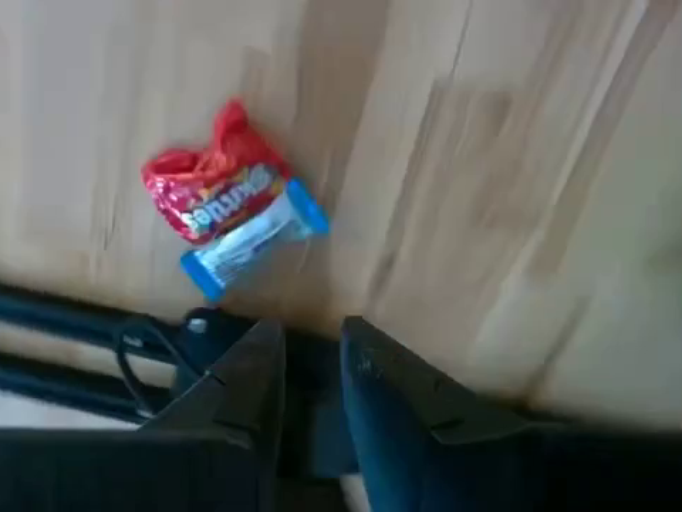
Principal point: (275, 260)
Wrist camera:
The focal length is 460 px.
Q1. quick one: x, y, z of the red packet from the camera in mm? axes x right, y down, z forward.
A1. (-36, -37, 251)

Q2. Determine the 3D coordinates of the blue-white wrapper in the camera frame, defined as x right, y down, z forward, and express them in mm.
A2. (-13, -7, 262)

